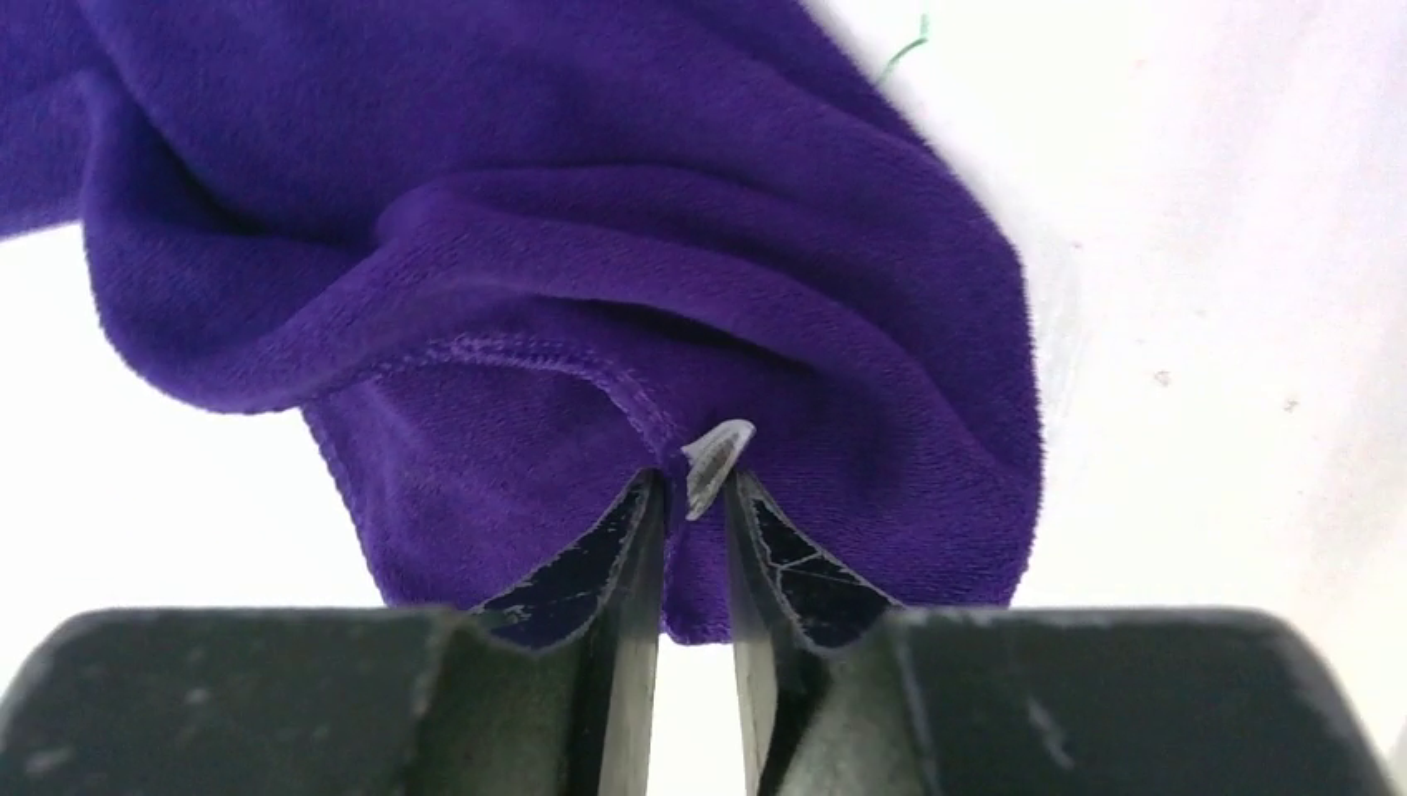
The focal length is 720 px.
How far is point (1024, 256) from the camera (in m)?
0.14
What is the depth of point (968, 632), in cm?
3.4
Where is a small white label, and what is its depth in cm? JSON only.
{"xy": [717, 456], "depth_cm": 14.0}
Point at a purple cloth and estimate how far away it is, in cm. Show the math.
Location: (581, 216)
Edge pixels: (102, 322), (1027, 322)
Size in pixels = 1027 - 102 = 925 px
Real size ≈ 16.4 cm
Distance from the camera = focal length * real size / size in pixels = 720 * 16.4 / 925 = 12.8 cm
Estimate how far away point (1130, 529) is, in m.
0.16
